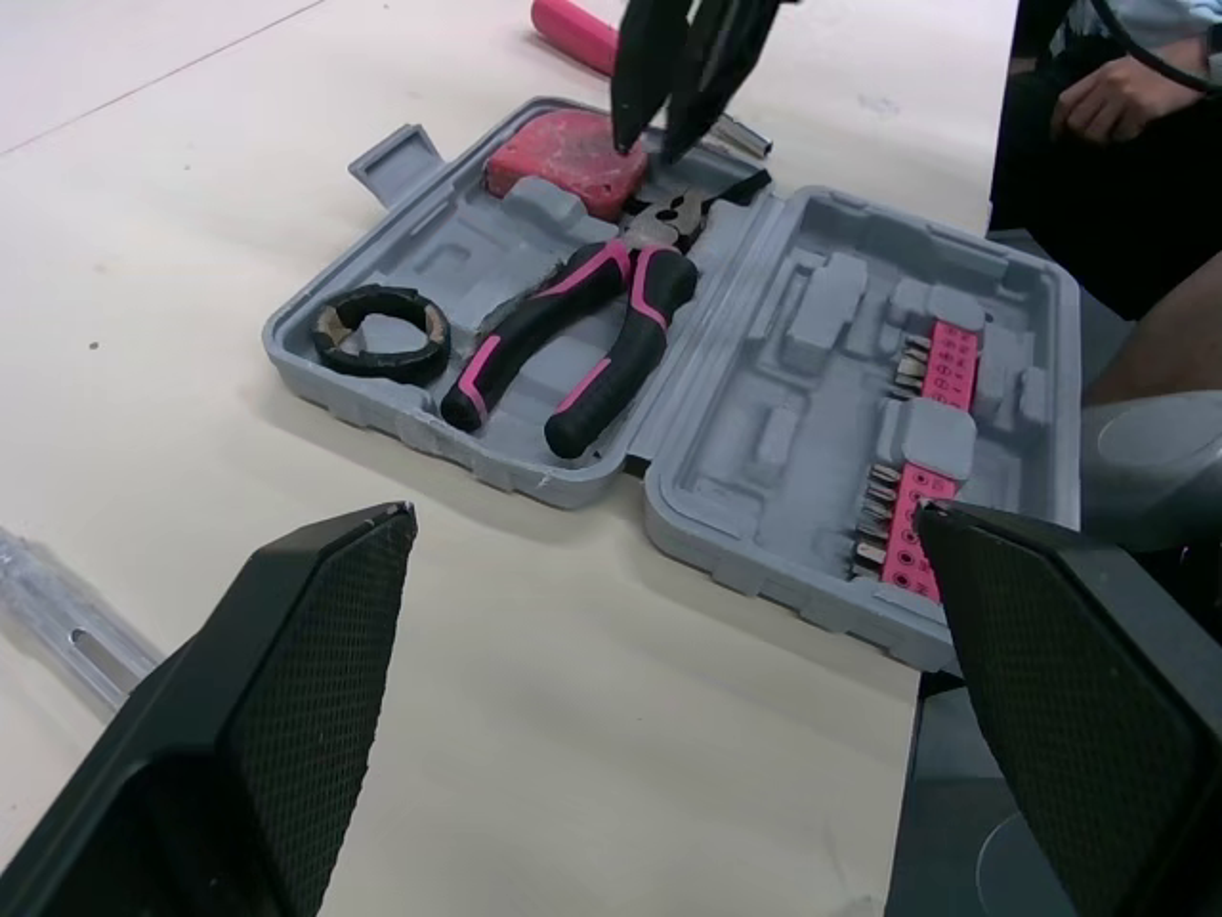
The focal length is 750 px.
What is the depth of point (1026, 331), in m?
0.29
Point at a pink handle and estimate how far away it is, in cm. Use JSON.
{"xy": [583, 37], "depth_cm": 42.0}
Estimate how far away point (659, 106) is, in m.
0.25
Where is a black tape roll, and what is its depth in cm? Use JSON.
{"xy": [413, 367], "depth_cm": 23.7}
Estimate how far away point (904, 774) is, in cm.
18.2
